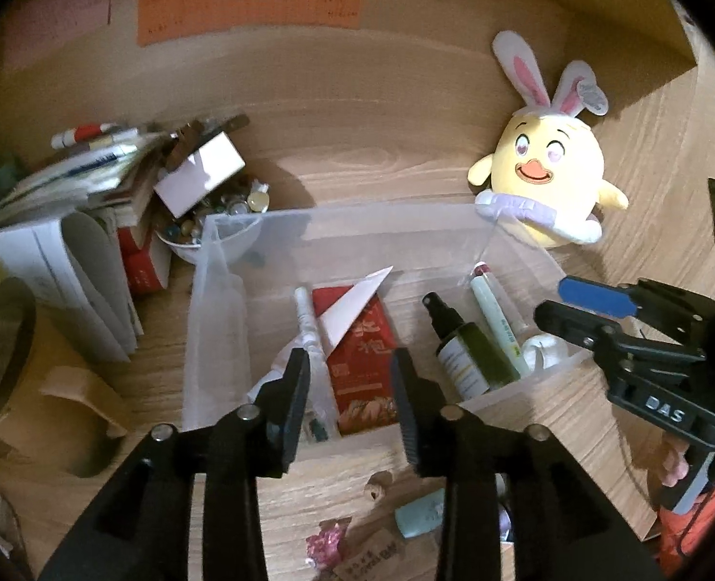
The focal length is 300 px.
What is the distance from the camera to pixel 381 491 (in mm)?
151

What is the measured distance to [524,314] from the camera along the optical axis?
24.0cm

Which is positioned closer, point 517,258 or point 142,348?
point 142,348

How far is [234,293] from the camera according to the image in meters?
0.216

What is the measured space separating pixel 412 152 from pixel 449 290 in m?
0.181

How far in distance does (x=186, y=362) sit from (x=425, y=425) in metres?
0.102

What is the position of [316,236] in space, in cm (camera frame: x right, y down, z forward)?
(-3.1, -4.1, 22.1)

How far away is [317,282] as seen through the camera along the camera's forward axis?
0.256 metres

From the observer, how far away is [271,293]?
244mm

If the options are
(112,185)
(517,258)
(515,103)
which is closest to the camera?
(112,185)

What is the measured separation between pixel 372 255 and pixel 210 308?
0.478 ft

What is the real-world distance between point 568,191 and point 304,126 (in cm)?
29.6

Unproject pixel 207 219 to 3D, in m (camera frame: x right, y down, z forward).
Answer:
(-0.104, -0.049, 0.183)

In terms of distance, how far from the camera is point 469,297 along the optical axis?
10.60 inches

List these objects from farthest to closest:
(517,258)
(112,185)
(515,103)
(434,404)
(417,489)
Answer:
(515,103)
(517,258)
(417,489)
(112,185)
(434,404)

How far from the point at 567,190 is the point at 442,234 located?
0.549 feet

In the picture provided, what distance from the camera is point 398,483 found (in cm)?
15.5

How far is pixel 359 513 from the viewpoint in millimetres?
140

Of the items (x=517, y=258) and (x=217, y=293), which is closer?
(x=217, y=293)

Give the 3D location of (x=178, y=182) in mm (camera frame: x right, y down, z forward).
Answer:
(-139, -83, 188)

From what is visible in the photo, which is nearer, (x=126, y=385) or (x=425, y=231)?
(x=126, y=385)

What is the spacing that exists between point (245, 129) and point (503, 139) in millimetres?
311

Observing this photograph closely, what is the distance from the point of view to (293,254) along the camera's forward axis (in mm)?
229
